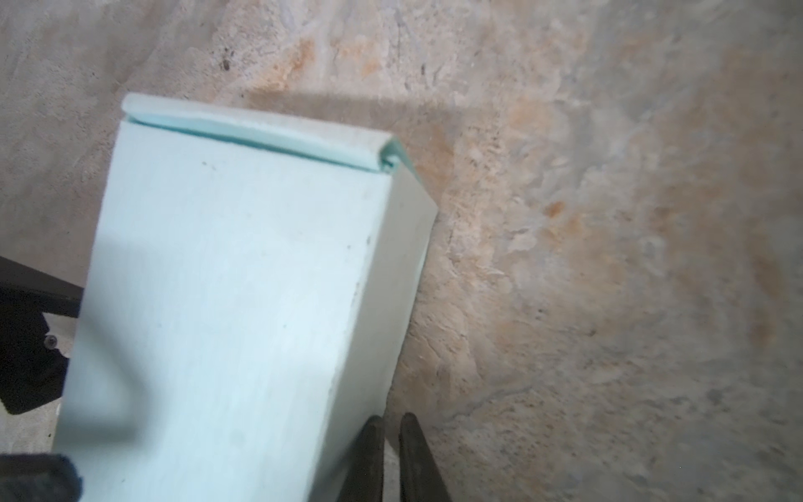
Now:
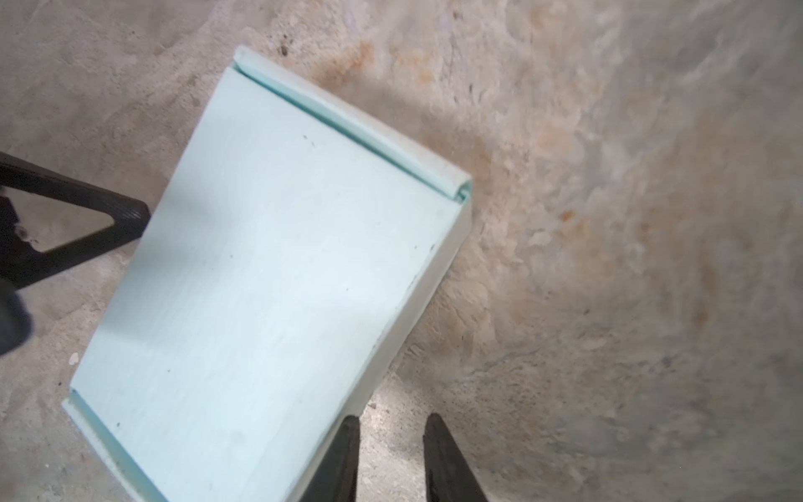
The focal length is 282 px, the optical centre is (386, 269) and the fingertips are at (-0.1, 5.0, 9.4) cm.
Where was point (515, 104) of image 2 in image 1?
[477, 78]
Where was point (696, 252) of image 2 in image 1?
[744, 240]
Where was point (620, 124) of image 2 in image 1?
[615, 81]
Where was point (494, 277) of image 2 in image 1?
[469, 296]
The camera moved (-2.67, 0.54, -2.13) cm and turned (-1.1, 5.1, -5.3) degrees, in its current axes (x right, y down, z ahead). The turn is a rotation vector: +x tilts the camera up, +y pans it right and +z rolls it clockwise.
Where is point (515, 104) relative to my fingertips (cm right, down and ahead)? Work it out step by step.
In image 1: (477, 78)
Lens distortion: small
Without the rotation = (477, 78) rotated by (1.1, -5.1, 5.3) degrees = (468, 83)
Disparity in x = 468 - 515 = -47 px
Pixels from centre = 468 - 386 = 82 px
Depth = (focal length · move right - pixels from centre · move ahead) / disparity = (282 · (-2.67) - 82 · (-2.13)) / (-47) = (-752.94 - (-174.66)) / (-47) = -578.28 / (-47) = 12.3 cm
Right of the camera ≈ 5.6 cm
Down from the camera ≈ -6.8 cm
From the fingertips = (right, down, depth) - fingertips = (5.6, -6.8, 12.3) - (-0.1, 5.0, 9.4) = (5.7, -11.8, 2.9) cm
Would the fingertips close on that exact spot? no
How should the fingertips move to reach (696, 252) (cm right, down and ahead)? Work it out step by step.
In image 1: (744, 240)
Lens distortion: small
Without the rotation = (744, 240) rotated by (1.1, -5.1, 5.3) degrees = (686, 267)
Disparity in y = 267 - 252 = 15 px
Pixels from centre = 267 - 269 = -2 px
Depth = (focal length · move down - pixels from centre · move ahead) / disparity = (282 · 0.54 - (-2) · (-2.13)) / 15 = (152.28 - 4.26) / 15 = 148.02 / 15 = 9.9 cm
Right of the camera = (x - centre x) · depth / focal length = (696 - 386) · 9.9 / 282 = 10.9 cm
Down from the camera = (y - centre y) · depth / focal length = (252 - 269) · 9.9 / 282 = -0.6 cm
From the fingertips = (right, down, depth) - fingertips = (10.9, -0.6, 9.9) - (-0.1, 5.0, 9.4) = (11.0, -5.6, 0.5) cm
Would the fingertips close on that exact spot? no
